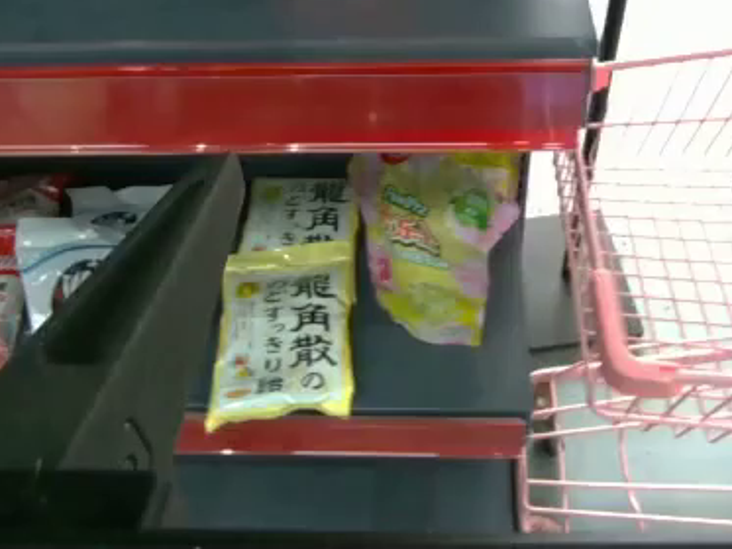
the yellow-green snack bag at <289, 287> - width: 11.6 centimeters
